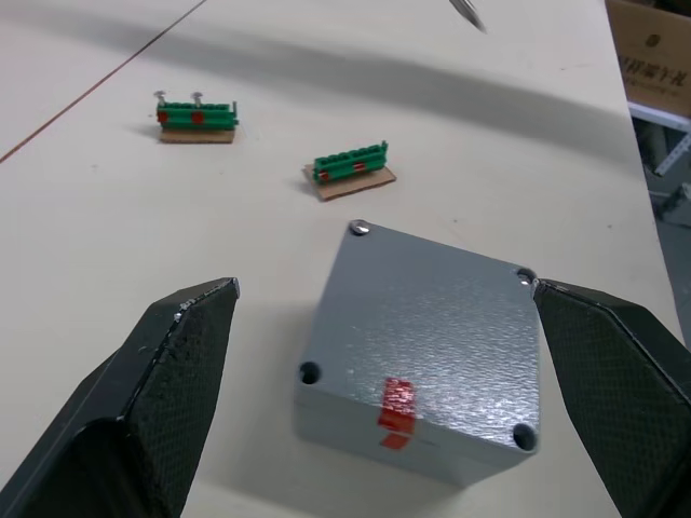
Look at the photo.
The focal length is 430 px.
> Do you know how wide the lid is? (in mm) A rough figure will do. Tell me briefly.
75 millimeters
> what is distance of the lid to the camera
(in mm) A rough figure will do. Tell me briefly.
Somewhere near 143 millimeters.
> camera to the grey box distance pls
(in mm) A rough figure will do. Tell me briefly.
Approximately 125 millimeters.
